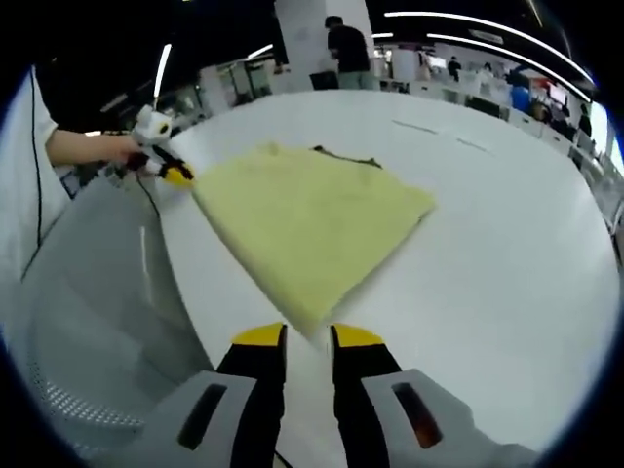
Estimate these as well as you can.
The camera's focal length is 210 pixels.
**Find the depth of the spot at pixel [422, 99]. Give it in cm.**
Roughly 71.3cm from the viewpoint.

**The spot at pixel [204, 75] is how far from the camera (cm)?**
About 368.8cm.

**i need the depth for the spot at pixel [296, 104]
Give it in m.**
It's roughly 0.877m from the lens.

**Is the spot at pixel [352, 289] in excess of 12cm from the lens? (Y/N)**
Y

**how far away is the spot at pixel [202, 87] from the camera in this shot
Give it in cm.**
It's about 388.4cm away.

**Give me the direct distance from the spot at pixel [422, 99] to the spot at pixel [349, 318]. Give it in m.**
Approximately 1.037m.

